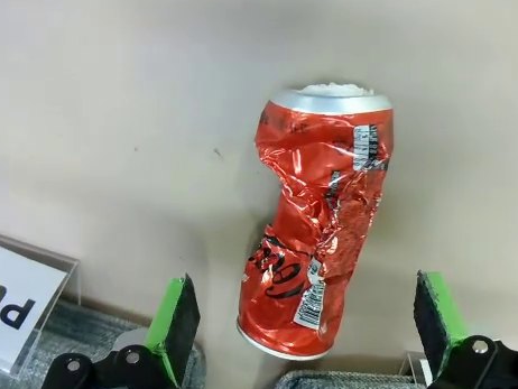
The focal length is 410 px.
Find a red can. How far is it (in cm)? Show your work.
Pixel: (318, 227)
Endpoints: (302, 360), (330, 83)
Apparent size = sqrt((330 - 302)^2 + (360 - 83)^2) = 278 px
True size: about 12.6 cm
Depth = focal length * true size / apparent size = 410 * 12.6 / 278 = 18.6 cm
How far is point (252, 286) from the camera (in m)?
0.191
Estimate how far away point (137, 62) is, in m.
0.188
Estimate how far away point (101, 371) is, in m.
0.090
